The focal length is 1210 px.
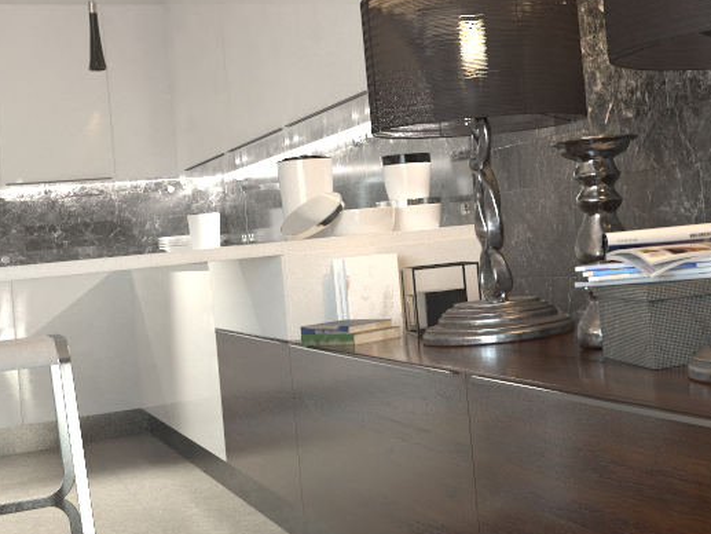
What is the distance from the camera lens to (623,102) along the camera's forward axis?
3.17 metres

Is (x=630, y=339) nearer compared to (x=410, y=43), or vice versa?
(x=630, y=339)

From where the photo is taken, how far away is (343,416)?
3444 mm

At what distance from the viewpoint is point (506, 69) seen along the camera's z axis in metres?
3.00

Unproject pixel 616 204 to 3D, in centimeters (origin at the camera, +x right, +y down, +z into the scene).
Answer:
(60, -14, 273)

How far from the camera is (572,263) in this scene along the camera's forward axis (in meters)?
3.54

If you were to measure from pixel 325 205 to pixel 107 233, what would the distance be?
153 inches

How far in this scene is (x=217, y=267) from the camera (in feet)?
16.0

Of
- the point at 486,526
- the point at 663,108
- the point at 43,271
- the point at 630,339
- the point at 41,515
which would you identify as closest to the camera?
the point at 630,339

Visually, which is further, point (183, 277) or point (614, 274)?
point (183, 277)

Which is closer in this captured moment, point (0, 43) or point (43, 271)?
point (43, 271)

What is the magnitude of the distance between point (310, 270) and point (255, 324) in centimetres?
48

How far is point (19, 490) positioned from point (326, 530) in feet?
8.02

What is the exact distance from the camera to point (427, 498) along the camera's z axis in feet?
9.38

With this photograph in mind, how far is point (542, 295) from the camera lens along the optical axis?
12.3 ft

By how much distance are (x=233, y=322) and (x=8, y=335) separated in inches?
106

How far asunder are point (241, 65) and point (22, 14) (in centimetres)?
210

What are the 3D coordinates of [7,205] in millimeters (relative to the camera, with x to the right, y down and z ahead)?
(-2011, -372, 7573)

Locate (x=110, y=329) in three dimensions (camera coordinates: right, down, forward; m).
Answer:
(-1.34, 0.34, 7.16)

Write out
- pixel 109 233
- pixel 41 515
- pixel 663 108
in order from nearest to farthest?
pixel 663 108, pixel 41 515, pixel 109 233

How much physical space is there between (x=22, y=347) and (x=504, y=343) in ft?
4.06

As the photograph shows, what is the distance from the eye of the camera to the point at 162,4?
295 inches

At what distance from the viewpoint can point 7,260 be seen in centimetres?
756
